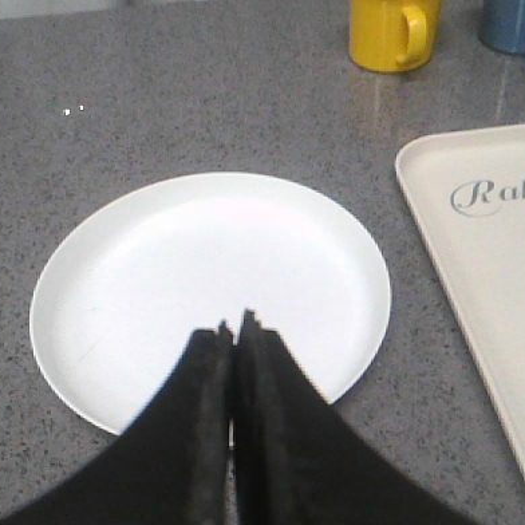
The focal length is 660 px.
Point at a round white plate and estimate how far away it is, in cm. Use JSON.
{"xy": [190, 251], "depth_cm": 39.0}
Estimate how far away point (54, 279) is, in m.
0.359
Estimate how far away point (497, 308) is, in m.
0.336
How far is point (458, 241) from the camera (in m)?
0.374
